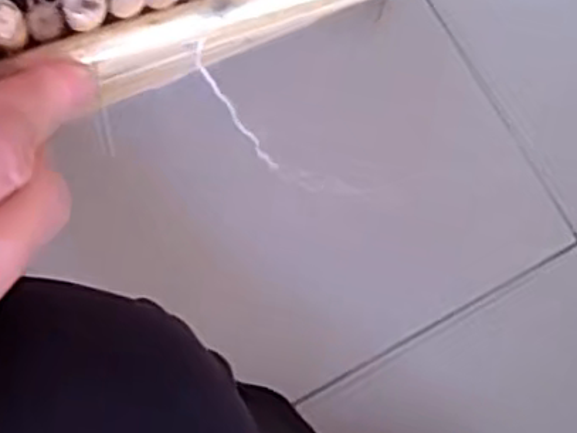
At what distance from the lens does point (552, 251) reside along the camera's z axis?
692 millimetres

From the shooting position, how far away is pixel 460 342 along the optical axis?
0.661 metres

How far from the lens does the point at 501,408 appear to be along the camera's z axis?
0.653 metres

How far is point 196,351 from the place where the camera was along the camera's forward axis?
247mm

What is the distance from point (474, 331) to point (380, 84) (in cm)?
19.9

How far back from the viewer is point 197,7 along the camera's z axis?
0.211 metres

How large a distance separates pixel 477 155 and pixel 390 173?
7.1cm

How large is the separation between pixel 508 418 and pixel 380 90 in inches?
10.10

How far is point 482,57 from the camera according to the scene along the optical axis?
723 mm

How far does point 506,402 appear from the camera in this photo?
25.81 inches

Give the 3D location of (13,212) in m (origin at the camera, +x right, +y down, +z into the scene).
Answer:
(-0.055, -0.001, 0.177)

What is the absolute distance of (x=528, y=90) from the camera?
28.49 inches

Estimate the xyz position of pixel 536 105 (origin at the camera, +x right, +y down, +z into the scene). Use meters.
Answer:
(0.196, -0.089, 0.722)

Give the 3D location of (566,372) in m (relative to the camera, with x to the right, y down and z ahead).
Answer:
(0.197, 0.109, 0.671)

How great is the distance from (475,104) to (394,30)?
0.284 feet

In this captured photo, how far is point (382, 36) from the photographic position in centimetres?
70.9
